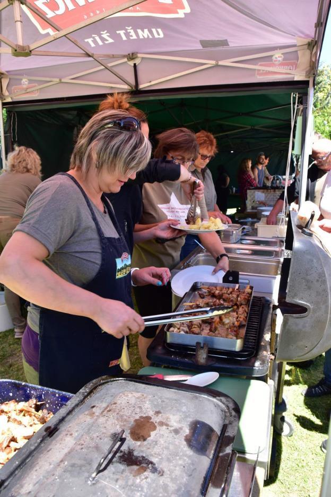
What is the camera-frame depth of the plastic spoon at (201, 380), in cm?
115.0
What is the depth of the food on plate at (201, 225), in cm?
238.5
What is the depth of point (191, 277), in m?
2.041
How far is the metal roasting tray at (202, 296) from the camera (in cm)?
127.4
